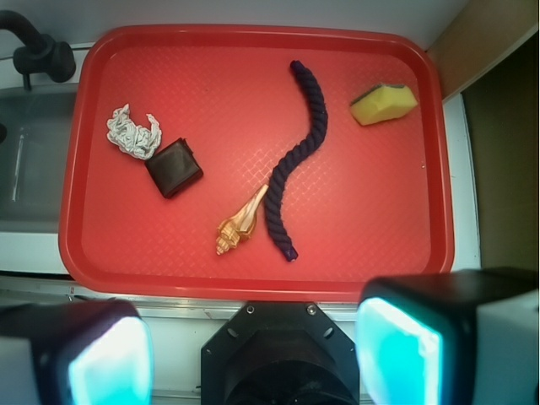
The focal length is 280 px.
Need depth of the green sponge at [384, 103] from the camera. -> 286 mm.
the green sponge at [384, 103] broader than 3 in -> No.
